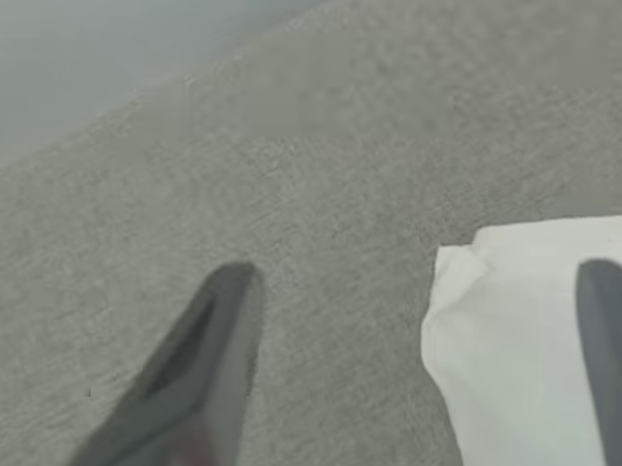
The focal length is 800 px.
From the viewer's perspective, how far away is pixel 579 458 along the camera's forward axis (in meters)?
0.204

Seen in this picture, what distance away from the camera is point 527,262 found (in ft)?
0.756

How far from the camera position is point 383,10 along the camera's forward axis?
28.9cm

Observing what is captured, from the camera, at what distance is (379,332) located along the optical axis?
0.233 m

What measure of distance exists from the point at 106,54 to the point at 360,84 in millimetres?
209

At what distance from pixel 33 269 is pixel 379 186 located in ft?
0.374

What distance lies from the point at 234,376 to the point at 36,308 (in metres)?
0.187

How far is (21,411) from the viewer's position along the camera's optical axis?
0.817 ft

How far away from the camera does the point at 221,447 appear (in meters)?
0.089

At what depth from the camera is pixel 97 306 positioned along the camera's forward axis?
25.9 cm

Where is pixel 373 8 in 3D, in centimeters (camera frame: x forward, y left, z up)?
(29.0, -2.3, 8.3)

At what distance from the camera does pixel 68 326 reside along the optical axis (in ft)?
0.848

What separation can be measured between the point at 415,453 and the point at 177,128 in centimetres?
14.1

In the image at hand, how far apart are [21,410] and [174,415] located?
18.3 centimetres

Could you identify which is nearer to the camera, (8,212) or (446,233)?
(446,233)

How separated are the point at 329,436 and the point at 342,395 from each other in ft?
0.039

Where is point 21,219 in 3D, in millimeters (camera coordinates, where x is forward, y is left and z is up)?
(283, 94, 5)

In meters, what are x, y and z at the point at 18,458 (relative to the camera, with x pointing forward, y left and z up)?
(0.242, 0.082, -0.064)

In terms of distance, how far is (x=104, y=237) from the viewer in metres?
0.272
